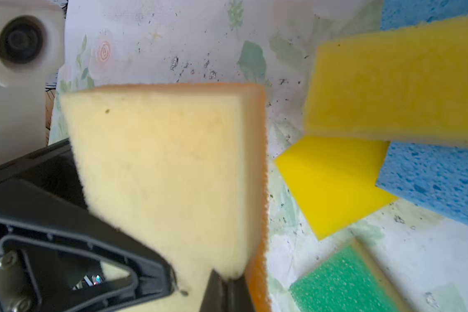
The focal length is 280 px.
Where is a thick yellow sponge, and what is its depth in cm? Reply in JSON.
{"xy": [425, 83], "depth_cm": 16.1}
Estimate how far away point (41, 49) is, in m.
0.121
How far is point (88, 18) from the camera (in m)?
0.515
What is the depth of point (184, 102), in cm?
7.7
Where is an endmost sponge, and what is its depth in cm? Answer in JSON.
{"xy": [169, 145], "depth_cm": 8.4}
